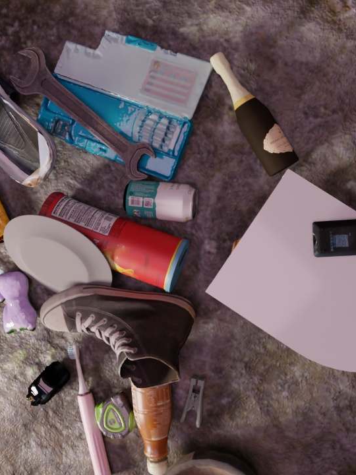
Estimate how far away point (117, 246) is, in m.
0.844
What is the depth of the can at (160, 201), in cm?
87.4
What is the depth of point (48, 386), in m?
0.929
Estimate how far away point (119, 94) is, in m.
0.867
